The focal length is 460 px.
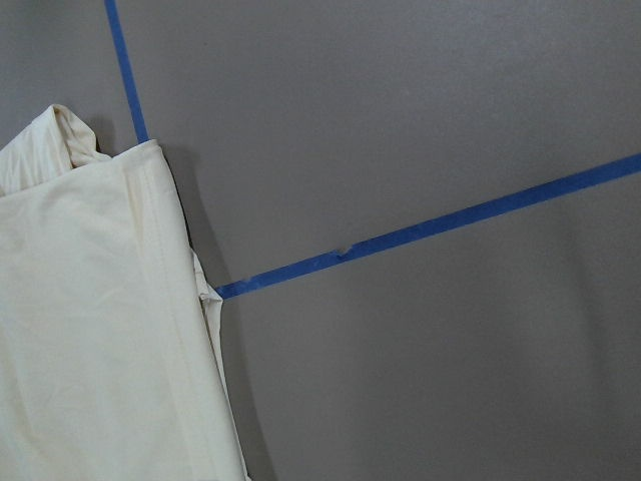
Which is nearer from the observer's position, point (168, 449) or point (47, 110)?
point (168, 449)

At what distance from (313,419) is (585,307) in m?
0.18

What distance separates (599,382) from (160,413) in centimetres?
29.6

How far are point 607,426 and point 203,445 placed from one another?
260mm

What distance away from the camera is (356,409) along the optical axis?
0.31 metres

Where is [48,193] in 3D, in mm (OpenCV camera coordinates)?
(-229, -38, 387)

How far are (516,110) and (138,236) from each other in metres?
0.28

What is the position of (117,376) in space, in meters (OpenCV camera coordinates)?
(-0.160, 0.107, 0.362)

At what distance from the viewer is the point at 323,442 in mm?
314

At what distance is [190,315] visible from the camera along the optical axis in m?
0.33

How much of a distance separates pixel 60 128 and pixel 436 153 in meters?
0.31

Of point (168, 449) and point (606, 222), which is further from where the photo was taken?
point (168, 449)

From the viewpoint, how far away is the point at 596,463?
0.26 m

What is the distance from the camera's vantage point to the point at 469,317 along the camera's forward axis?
28.6cm

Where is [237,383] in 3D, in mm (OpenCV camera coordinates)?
(-61, 105, 338)

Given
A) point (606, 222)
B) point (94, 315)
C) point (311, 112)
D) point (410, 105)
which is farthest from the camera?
point (94, 315)

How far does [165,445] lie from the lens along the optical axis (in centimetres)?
34.5

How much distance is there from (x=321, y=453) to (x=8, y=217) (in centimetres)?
34.0

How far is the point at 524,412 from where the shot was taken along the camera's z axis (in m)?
0.28

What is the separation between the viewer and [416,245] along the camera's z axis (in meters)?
0.30

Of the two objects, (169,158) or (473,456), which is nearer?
(473,456)

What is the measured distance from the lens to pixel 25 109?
1.369 ft

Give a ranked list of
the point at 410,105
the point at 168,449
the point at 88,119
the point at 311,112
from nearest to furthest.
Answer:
the point at 410,105 → the point at 311,112 → the point at 168,449 → the point at 88,119
